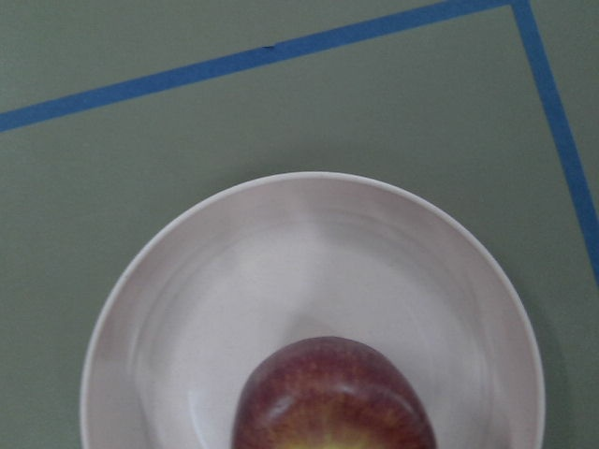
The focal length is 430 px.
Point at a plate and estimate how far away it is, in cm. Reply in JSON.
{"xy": [287, 257], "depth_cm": 21.5}
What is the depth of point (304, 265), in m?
0.215
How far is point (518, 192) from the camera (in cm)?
22.0
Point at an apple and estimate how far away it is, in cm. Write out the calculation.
Location: (328, 392)
Edges: (241, 392), (415, 392)
Apparent size = 415 - 241 = 174 px
Physical size ≈ 6.5 cm
Distance = focal length × physical size / apparent size = 430 × 6.5 / 174 = 16.1 cm
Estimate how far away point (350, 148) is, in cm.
22.3
